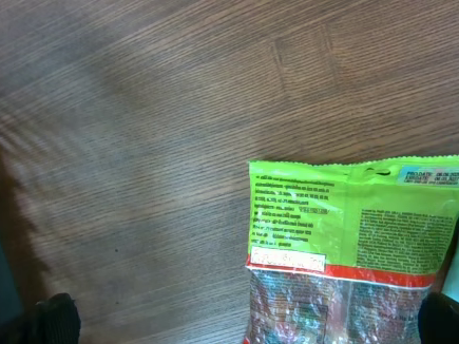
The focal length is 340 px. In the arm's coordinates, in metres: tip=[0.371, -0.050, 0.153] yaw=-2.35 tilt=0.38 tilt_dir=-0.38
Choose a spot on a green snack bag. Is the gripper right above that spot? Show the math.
Green snack bag: pixel (351, 222)
Where the gripper would land: (281, 221)
Gap right in the picture ≈ 0.046 m
Gap up in the picture ≈ 0.002 m
Picture right, in the arm's axes = (cos(yaw), sin(yaw)) = (cos(-2.35), sin(-2.35)) = (-0.703, -0.711)
Picture up, in the arm's axes = (-sin(yaw), cos(yaw)) = (0.711, -0.703)
Move = gap right × picture right + gap up × picture up = 0.046 × (-0.703, -0.711) + 0.002 × (0.711, -0.703) = (-0.031, -0.034) m
Target = tip + move = (0.371, -0.050) + (-0.031, -0.034) = (0.340, -0.084) m
Distance to move = √((-0.031)² + (-0.034)²) = 0.046 m
Lined up (within 0.02 m)? 0.046 ≥ 0.02, so no
